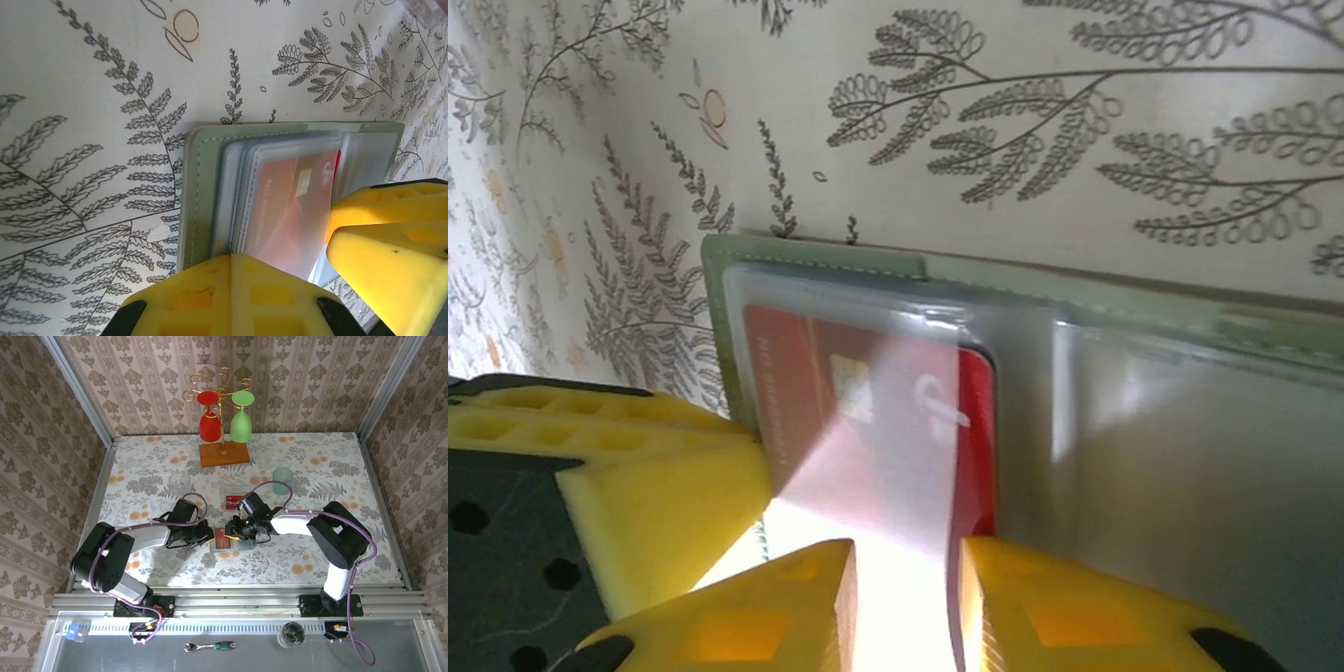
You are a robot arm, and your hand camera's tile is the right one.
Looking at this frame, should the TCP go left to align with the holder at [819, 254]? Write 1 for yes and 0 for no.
1

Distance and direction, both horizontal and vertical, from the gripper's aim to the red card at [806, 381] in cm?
Left 1.8 centimetres, up 1.8 centimetres

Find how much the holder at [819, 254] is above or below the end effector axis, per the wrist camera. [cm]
Up 3.8 centimetres

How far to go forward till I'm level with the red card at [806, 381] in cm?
Around 2.6 centimetres

